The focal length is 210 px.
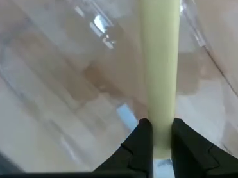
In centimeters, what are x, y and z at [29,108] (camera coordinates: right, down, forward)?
(-6.8, 1.5, 17.1)

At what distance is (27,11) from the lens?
153 mm

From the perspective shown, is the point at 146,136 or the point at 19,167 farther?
the point at 19,167

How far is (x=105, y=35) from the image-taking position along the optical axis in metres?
0.155

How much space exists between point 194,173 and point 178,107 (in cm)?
10.8

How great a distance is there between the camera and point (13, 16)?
6.09 inches

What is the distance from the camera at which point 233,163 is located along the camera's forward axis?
5.7 cm

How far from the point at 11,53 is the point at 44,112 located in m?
0.049

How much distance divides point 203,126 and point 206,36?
0.244ft

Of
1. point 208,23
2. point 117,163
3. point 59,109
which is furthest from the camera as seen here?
point 59,109

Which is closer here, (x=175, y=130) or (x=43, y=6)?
(x=175, y=130)

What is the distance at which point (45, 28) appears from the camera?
15.6 cm

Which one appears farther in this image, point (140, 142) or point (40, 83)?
point (40, 83)

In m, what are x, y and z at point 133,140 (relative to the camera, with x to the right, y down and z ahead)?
(0.006, 0.020, 0.079)

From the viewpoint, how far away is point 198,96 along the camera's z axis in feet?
0.537

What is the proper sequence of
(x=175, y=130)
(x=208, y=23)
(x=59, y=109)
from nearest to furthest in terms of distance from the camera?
1. (x=175, y=130)
2. (x=208, y=23)
3. (x=59, y=109)

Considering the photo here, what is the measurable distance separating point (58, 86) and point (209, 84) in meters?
0.118

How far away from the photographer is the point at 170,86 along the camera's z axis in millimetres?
96

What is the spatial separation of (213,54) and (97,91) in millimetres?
95

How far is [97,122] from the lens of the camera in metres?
0.172

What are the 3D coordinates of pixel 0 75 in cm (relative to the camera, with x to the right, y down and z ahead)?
(-8.6, -0.9, 16.5)

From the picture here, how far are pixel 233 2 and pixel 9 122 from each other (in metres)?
0.194

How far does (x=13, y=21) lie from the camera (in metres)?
0.155
